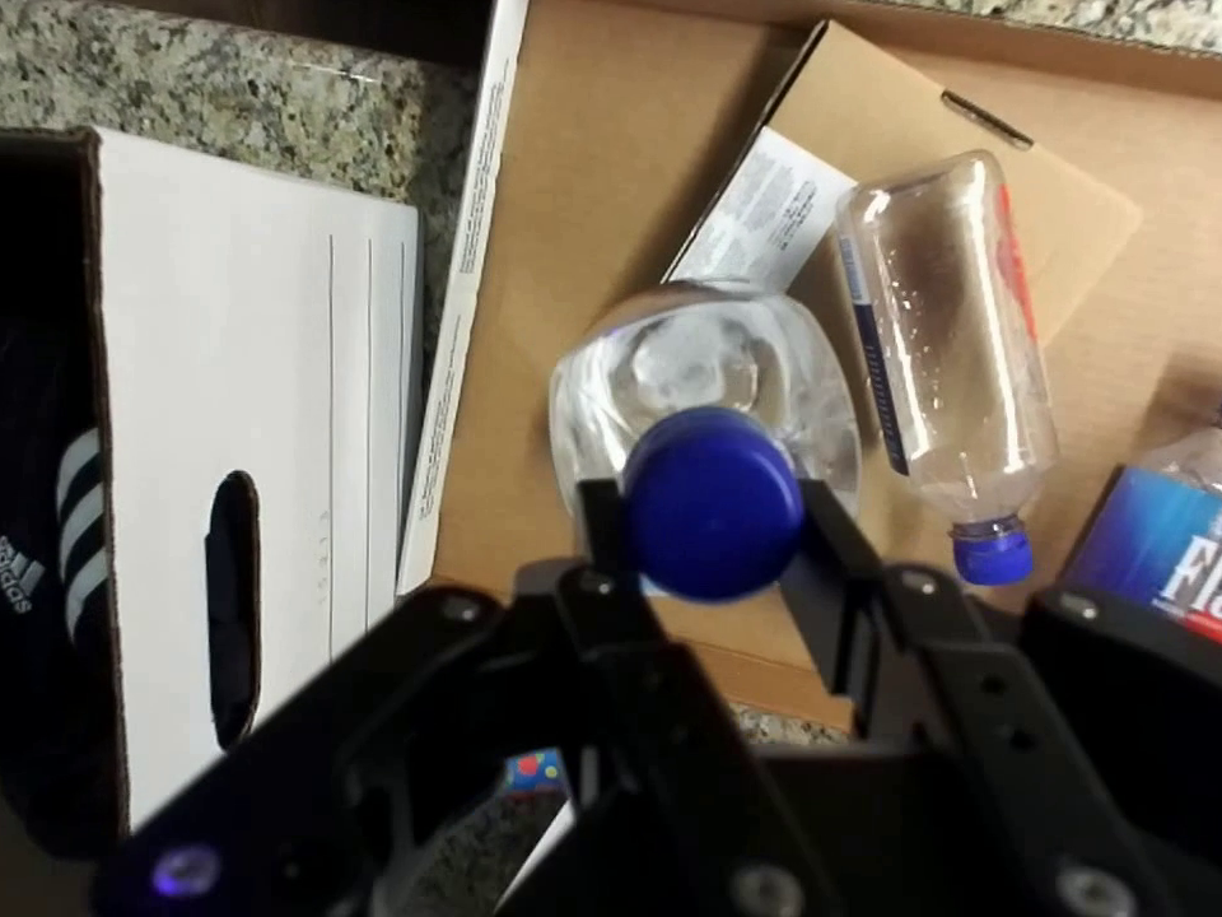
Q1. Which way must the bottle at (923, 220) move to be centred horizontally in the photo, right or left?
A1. left

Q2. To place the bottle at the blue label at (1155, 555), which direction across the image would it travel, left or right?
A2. right

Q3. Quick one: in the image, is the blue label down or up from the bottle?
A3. down

